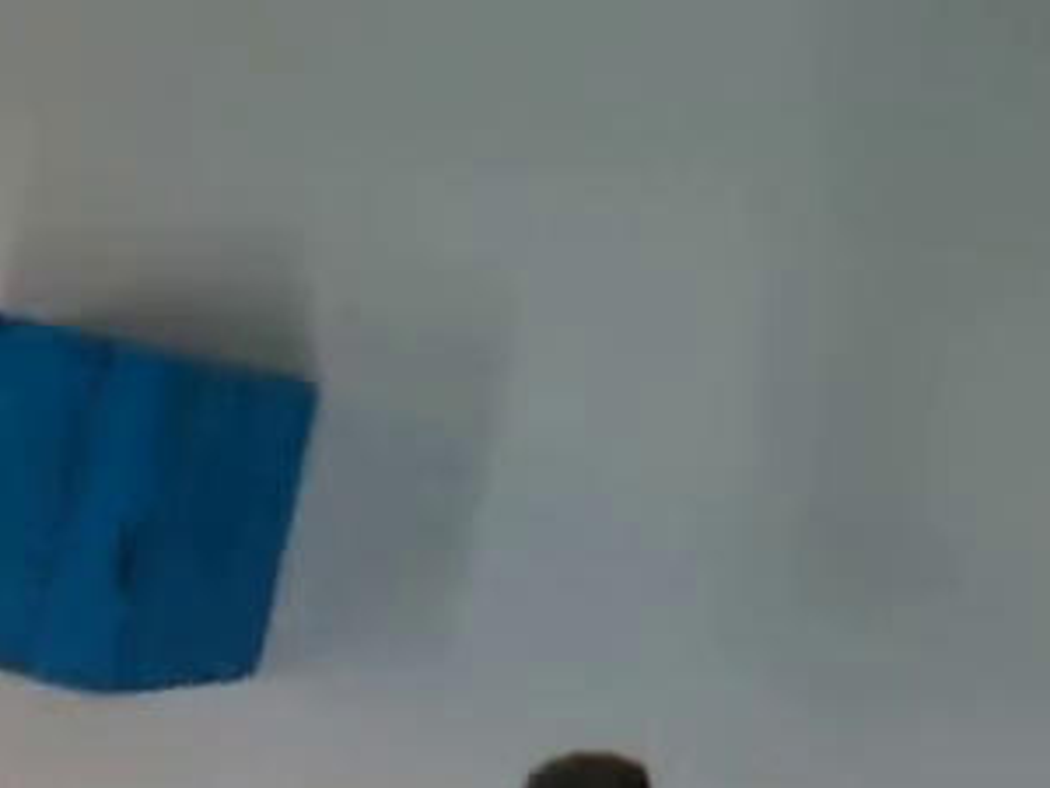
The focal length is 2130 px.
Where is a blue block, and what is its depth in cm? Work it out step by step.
Location: (57, 506)
Endpoints: (22, 673), (95, 338)
Span in pixels = √((95 - 22)² + (673 - 338)²) = 343 px
Actual span ≈ 4.8 cm
Depth = focal length · actual span / span in pixels = 2130 · 4.8 / 343 = 29.8 cm
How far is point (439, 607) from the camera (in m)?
0.341
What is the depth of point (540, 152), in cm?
35.0
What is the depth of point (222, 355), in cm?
35.4
